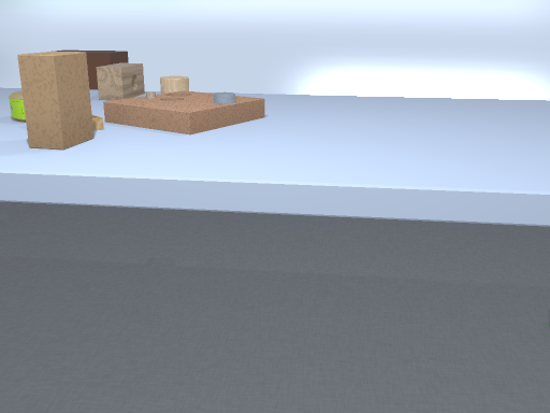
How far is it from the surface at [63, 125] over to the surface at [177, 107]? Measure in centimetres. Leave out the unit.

15.9

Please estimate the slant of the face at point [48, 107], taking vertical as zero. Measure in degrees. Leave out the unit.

0

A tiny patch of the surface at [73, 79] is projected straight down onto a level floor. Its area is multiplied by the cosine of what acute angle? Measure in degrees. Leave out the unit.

90

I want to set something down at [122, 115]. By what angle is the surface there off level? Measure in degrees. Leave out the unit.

90

